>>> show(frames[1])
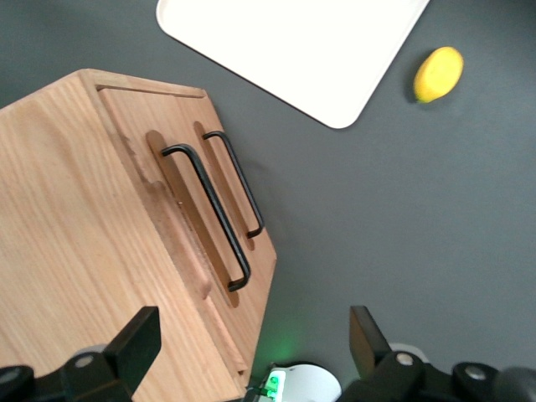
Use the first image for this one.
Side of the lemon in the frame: right.
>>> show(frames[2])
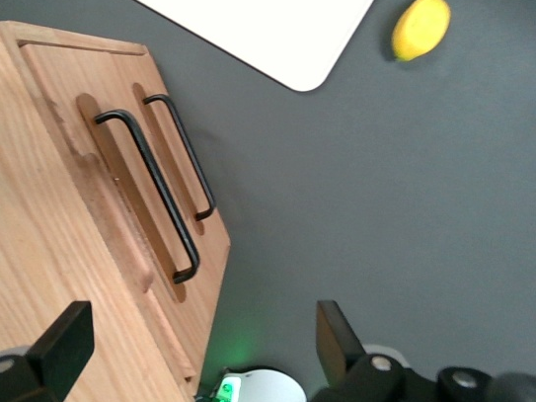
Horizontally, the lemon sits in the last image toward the right.
